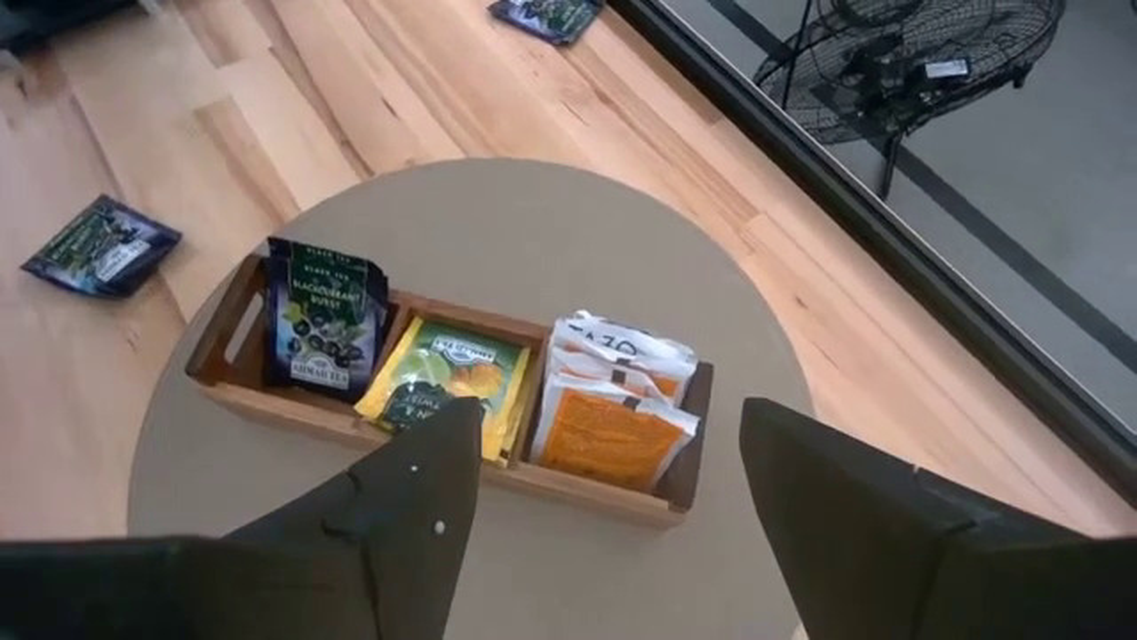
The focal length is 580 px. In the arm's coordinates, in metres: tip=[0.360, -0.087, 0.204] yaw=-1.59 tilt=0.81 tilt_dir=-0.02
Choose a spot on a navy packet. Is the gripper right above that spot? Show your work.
Navy packet: pixel (327, 319)
Going straight down, the gripper lands at: (580, 536)
Gap right in the image ≈ -0.133 m
Gap up in the image ≈ 0.100 m
Image right, in the arm's axes = (cos(yaw), sin(yaw)) = (cos(-1.59), sin(-1.59)) = (-0.019, -1.000)
Image up, in the arm's axes = (-sin(yaw), cos(yaw)) = (1.000, -0.019)
Move = gap right · image right + gap up · image up = -0.133 · (-0.019, -1.000) + 0.100 · (1.000, -0.019) = (0.103, 0.131) m
Target = tip + move = (0.360, -0.087) + (0.103, 0.131) = (0.463, 0.044) m
Length of the move = √(0.103² + 0.131²) = 0.167 m
Lined up (within 0.02 m)? 0.167 ≥ 0.02, so no
